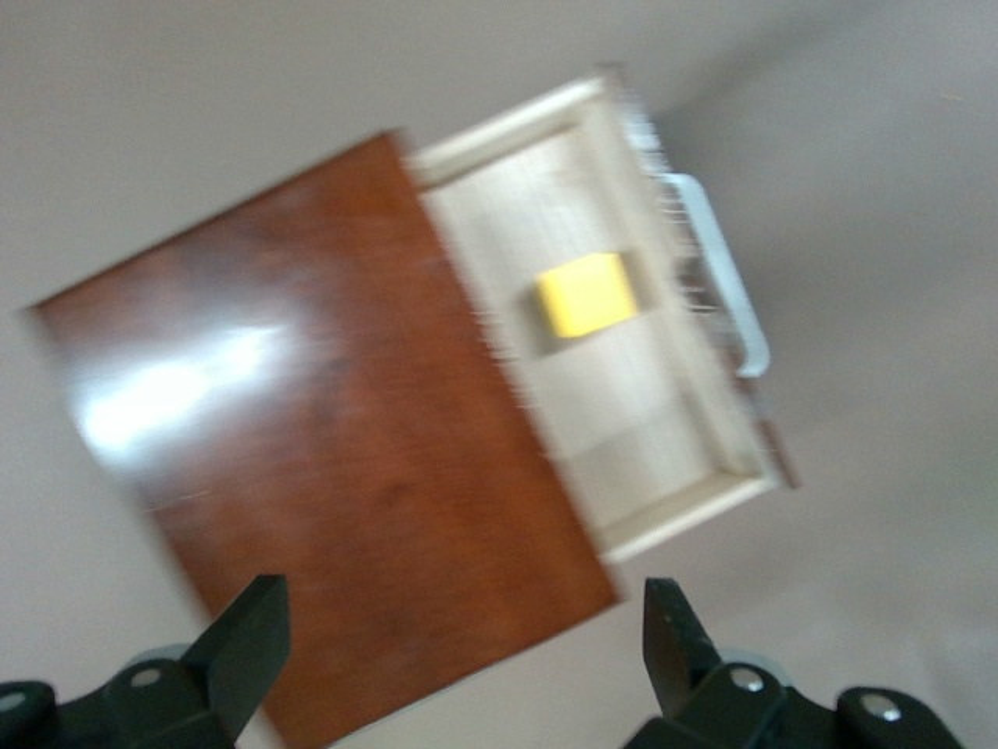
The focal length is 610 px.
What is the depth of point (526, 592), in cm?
39.9
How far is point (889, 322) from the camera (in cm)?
61.4
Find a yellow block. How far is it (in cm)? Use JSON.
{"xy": [587, 295], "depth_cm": 43.4}
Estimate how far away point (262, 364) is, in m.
0.379
